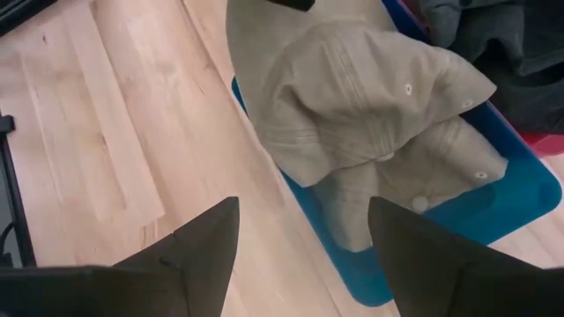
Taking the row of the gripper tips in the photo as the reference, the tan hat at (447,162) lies above it.
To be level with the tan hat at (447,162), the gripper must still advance 146 mm.
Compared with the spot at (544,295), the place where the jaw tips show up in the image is higher.
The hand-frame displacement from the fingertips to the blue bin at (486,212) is 195 mm to the right, 92 mm down and 150 mm forward.
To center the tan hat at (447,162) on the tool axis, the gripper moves 141 mm to the right and 37 mm down.
